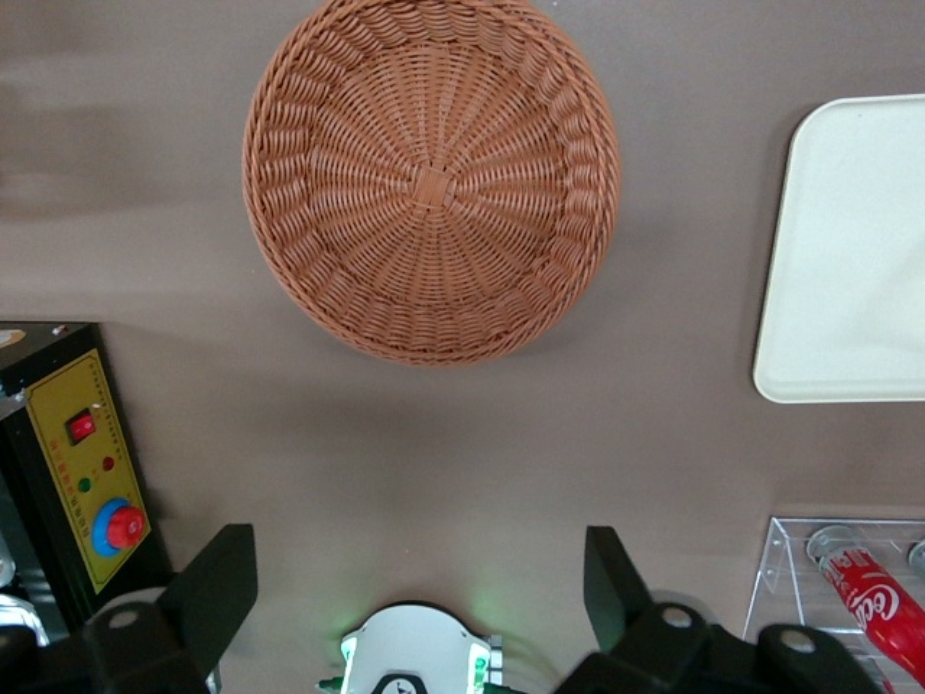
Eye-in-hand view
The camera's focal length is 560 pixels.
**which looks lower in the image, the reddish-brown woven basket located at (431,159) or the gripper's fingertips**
The gripper's fingertips

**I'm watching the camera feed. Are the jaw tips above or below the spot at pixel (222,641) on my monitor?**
Above

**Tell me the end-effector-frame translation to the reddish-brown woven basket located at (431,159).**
Left by 1.5 cm, up by 16.1 cm and forward by 32.9 cm

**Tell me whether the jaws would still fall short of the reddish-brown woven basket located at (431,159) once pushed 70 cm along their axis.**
No

